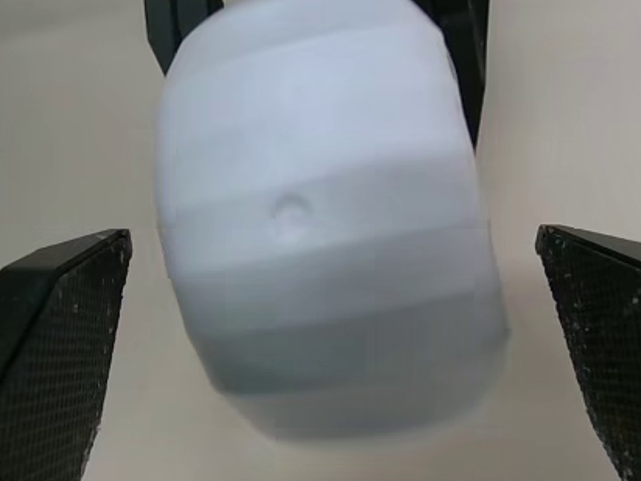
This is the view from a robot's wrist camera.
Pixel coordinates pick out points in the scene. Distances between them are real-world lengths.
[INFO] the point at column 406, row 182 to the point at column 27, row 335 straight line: 4.9 centimeters
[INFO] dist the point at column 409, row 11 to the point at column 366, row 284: 4.3 centimeters
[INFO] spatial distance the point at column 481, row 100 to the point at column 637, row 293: 5.2 centimeters
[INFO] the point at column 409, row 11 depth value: 9.1 centimeters
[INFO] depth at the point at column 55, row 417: 6.9 centimeters
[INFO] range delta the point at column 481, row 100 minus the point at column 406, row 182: 3.8 centimeters
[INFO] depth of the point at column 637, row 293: 7.9 centimeters
